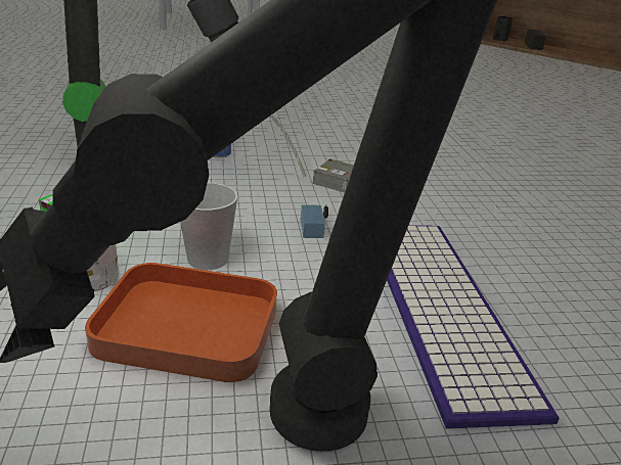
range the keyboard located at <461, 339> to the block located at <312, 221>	33.3 cm
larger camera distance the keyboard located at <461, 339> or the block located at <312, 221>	The block
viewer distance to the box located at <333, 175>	112.1 cm
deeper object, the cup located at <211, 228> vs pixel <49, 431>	The cup located at <211, 228>
